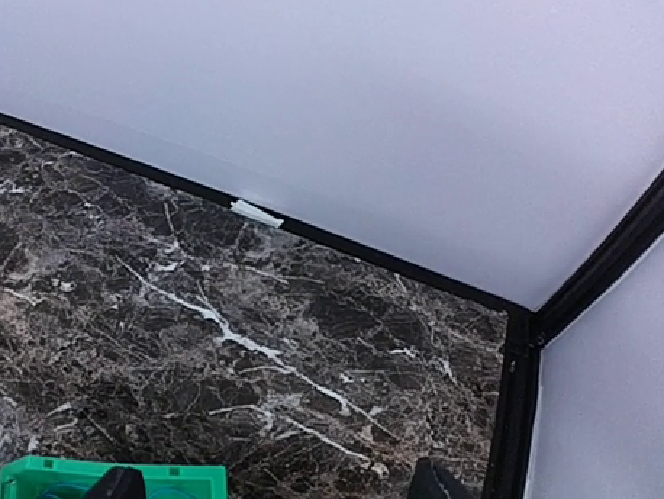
> Give me the depth of point column 108, row 105. Report lengths in inches.
Close to 21.0 inches.
> Report the depth value at point column 513, row 138. Report lengths in inches.
Somewhere near 17.1 inches.
> how far is it point column 108, row 105 to point column 263, row 67
Report lengths in inches.
About 8.5 inches.
> Find the distance between point column 35, row 337 and the camera. Report lengths in inches.
The camera is 15.9 inches from point column 35, row 337.
